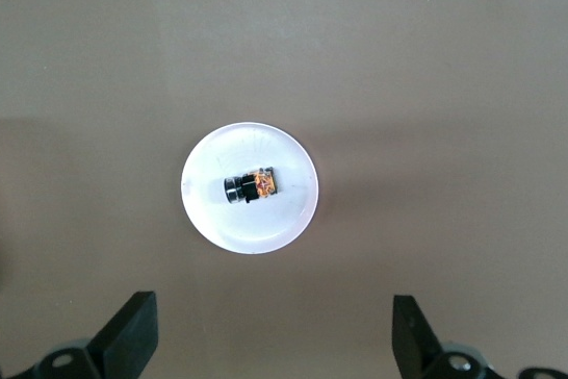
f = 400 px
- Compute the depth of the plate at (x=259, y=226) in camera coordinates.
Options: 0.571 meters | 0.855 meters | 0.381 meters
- 0.571 meters
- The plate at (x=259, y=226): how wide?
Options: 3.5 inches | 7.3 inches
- 7.3 inches
